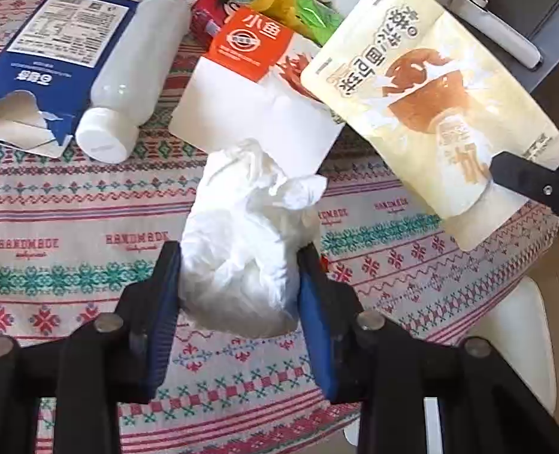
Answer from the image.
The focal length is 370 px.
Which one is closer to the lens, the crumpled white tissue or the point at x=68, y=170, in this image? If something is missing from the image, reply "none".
The crumpled white tissue.
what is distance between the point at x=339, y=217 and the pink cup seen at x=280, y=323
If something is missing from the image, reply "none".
none
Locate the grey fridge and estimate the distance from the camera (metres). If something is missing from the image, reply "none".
none
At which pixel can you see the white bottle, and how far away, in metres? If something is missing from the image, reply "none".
x=133, y=83, 0.218 m
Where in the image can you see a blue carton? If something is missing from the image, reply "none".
x=56, y=58
